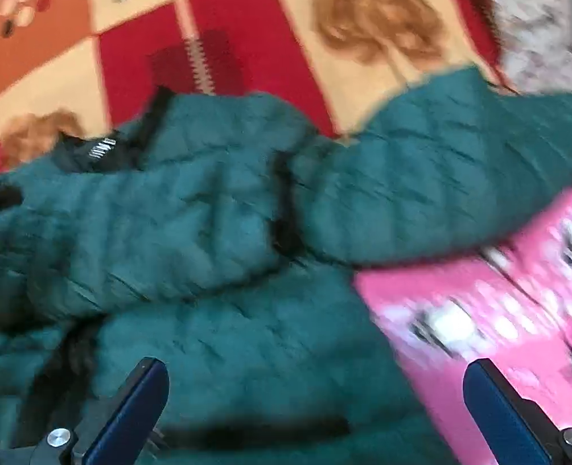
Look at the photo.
[request] Pick the nearer of the spot at (255, 199) and the spot at (428, 59).
(A) the spot at (428, 59) (B) the spot at (255, 199)
[reply] B
[request] What distance separates the spot at (482, 286) from the camera?
(A) 36.7 cm (B) 25.5 cm
[reply] B
[request] am i right that the spot at (53, 196) is further from camera than the spot at (317, 69)
(A) No (B) Yes
[reply] A
[request] Compute the depth of the spot at (411, 349) in camera coordinates.
(A) 85.0 cm (B) 21.8 cm (C) 11.0 cm (D) 43.0 cm
[reply] B
[request] The spot at (53, 196) is how far from the spot at (411, 349)?
(A) 34.3 cm (B) 3.3 cm (C) 15.6 cm (D) 7.1 cm
[reply] A
[request] So how far is the spot at (482, 286) from the spot at (255, 199)?
(A) 20.0 cm (B) 41.8 cm
[reply] A
[request] Need depth of the spot at (444, 262) from the camera.
(A) 18.9 cm (B) 28.6 cm (C) 8.3 cm (D) 12.5 cm
[reply] B
